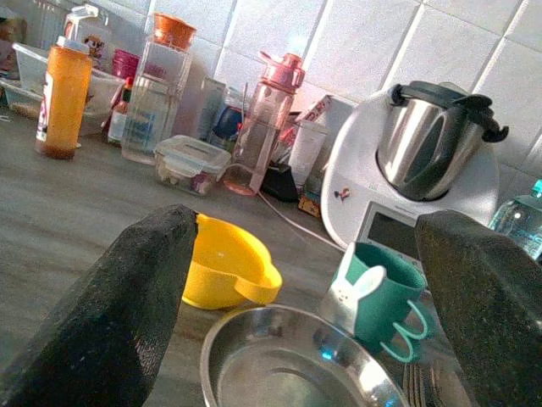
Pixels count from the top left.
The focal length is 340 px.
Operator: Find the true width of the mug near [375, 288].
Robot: 95 mm
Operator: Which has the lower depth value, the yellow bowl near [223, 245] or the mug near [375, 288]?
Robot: The mug
